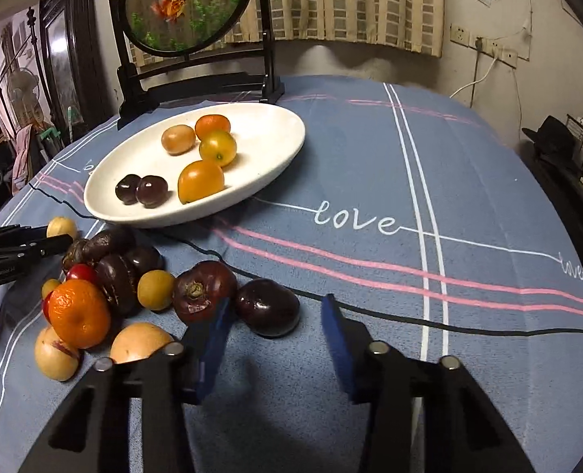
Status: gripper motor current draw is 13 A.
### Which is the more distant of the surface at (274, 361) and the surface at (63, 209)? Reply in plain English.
I'd go with the surface at (63, 209).

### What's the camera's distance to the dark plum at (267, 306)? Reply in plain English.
It's roughly 12.2 centimetres from the lens.

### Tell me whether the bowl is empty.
No, there are several fruit-like items in it.

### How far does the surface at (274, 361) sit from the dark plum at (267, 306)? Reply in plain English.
Close to 3.1 centimetres.

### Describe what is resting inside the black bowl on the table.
The bowl on the table is white rather than black, and it holds orange, tan and dark brown round items.

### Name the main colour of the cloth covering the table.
Blue

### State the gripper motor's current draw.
13 A

